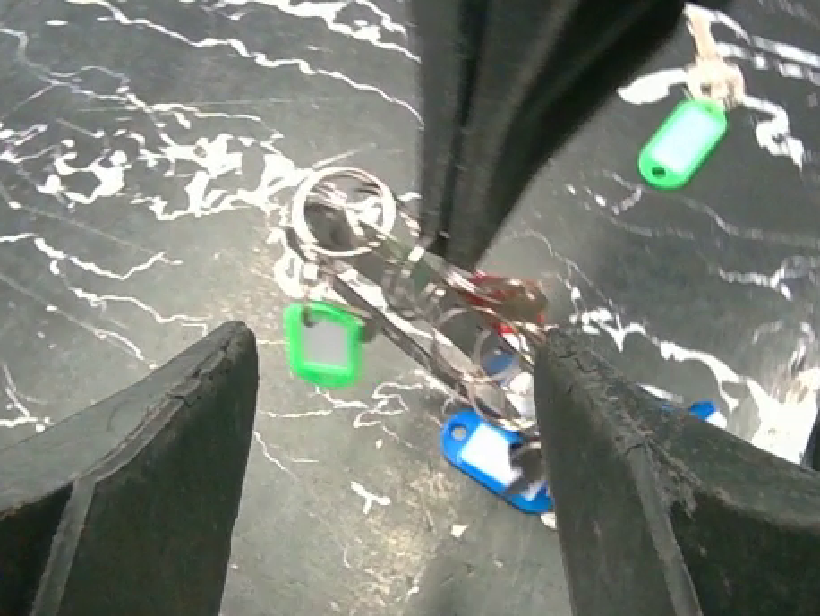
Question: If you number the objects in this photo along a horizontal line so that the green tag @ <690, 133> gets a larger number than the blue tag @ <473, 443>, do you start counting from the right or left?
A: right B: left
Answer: B

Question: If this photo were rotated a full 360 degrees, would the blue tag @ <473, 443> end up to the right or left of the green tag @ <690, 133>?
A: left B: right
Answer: A

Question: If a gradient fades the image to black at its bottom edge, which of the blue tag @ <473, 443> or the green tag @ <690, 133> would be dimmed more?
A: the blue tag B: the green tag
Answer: A

